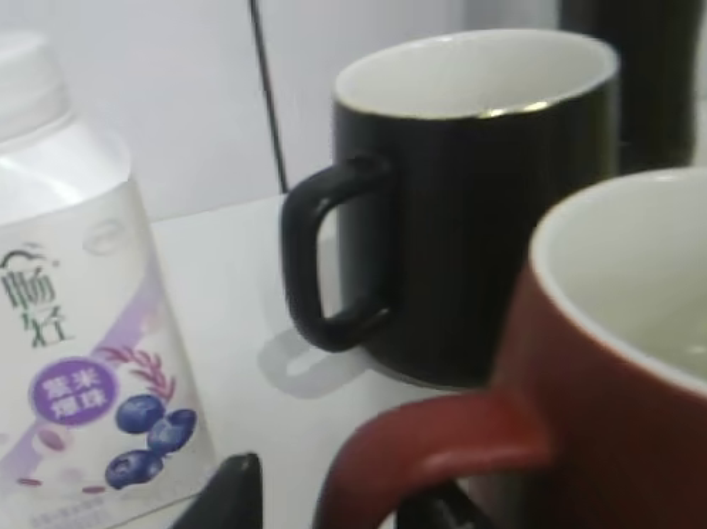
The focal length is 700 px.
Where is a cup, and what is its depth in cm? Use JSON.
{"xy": [469, 131], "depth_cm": 17.4}
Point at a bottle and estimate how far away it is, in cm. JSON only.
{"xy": [12, 240], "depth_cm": 14.2}
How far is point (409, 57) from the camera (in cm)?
23.0
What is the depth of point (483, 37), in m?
0.230
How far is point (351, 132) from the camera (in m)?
0.195
